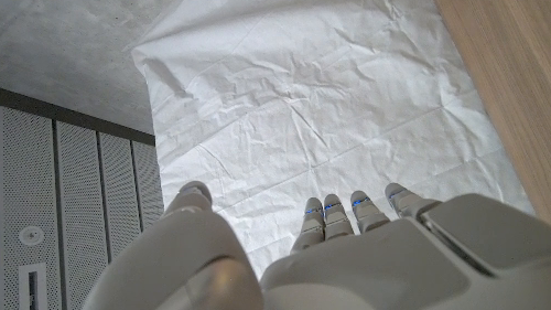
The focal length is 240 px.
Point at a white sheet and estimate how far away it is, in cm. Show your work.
Location: (315, 102)
Opposite edges: (156, 137), (462, 67)
Apparent size = √((462 - 156)² + (137 - 67)²) = 314 px
Actual size ≈ 83.3 cm
Distance from the camera = focal length · actual size / apparent size = 240 · 83.3 / 314 = 63.7 cm
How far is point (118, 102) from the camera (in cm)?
134.3
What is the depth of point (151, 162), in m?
1.68
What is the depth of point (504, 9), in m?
0.34
